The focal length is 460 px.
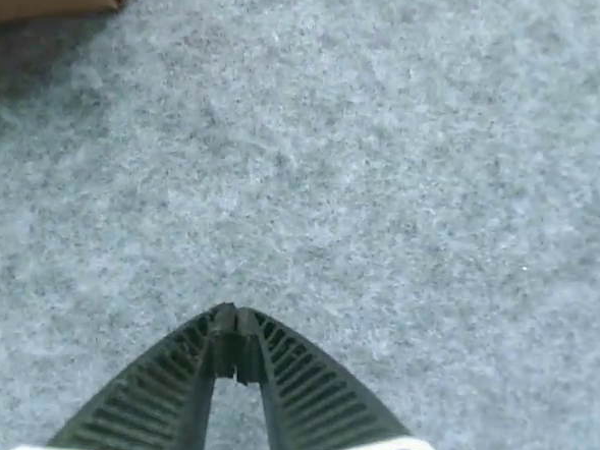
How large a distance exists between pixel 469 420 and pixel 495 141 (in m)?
0.082

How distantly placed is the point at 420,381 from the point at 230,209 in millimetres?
75

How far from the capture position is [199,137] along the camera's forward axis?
149mm

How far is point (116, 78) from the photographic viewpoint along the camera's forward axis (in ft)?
0.506

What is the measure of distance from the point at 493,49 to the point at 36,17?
0.503ft

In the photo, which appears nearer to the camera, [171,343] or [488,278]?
[171,343]

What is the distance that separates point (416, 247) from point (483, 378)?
4.0 cm

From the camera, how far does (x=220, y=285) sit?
0.140m

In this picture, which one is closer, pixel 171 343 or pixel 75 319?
pixel 171 343

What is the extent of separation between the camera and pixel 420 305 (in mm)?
136

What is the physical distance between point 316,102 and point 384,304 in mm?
67

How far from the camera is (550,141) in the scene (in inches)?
5.61

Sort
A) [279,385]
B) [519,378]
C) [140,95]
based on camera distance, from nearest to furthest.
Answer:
[279,385] < [519,378] < [140,95]

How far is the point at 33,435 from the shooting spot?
13.5cm

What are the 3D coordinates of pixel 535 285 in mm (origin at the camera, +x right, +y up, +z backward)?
(67, -17, -136)

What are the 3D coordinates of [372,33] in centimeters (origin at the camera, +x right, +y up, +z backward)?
(2.3, 6.2, -15.2)

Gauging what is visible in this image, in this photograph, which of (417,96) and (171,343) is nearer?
(171,343)

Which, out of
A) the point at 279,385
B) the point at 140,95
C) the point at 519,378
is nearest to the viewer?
the point at 279,385

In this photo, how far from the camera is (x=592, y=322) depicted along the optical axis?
13.3 cm

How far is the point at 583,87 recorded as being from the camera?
144 millimetres

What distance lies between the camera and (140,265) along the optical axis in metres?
0.143

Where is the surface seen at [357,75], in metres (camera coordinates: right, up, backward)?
(0.018, 0.048, -0.149)

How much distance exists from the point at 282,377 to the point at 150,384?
2.7 cm
